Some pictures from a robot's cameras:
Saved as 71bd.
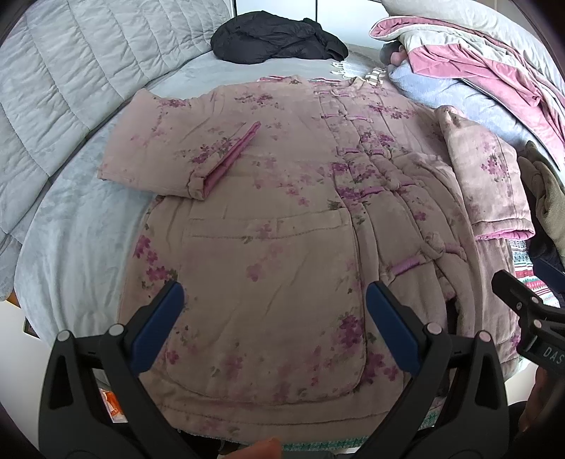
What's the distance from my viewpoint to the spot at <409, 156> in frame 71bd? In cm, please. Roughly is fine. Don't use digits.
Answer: twenty-nine centimetres
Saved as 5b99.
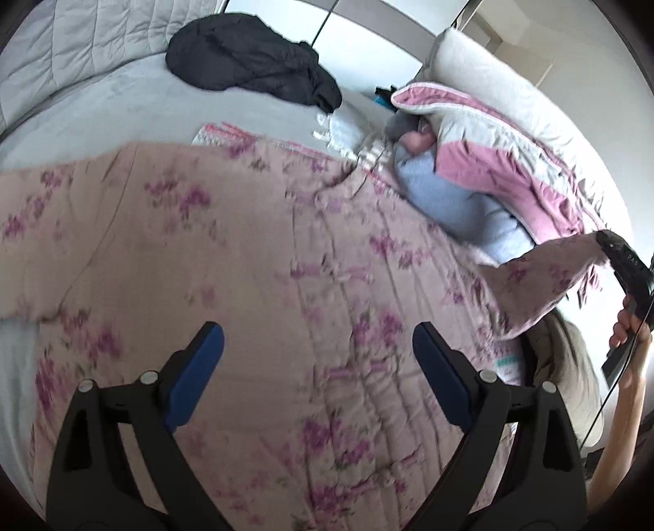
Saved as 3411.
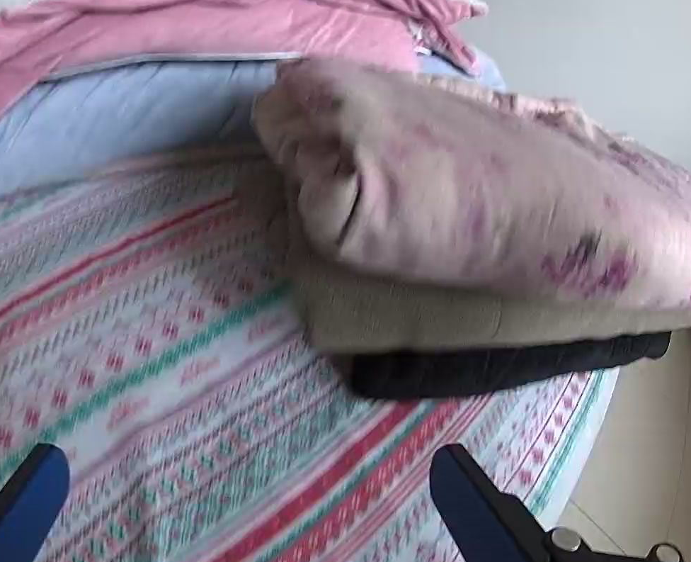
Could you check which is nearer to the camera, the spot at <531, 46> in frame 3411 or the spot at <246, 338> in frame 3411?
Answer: the spot at <246, 338> in frame 3411
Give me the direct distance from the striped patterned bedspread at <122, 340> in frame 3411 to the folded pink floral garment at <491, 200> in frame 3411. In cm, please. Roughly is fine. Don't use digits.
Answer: twenty-nine centimetres
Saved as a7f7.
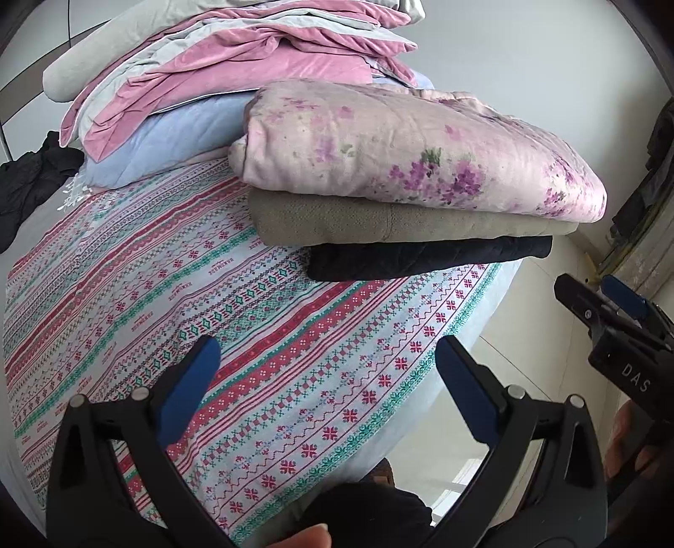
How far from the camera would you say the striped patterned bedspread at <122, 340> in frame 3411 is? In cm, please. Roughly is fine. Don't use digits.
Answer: thirty-two centimetres
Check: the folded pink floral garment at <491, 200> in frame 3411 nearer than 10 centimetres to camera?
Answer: no
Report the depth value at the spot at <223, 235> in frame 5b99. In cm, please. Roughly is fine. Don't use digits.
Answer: twenty-one centimetres
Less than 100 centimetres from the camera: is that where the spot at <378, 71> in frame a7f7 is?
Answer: yes
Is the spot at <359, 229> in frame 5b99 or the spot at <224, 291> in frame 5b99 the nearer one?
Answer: the spot at <224, 291> in frame 5b99
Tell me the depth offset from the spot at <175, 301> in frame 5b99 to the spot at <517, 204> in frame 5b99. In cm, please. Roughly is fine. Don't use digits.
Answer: twenty-three centimetres
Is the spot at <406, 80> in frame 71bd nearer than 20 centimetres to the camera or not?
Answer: no
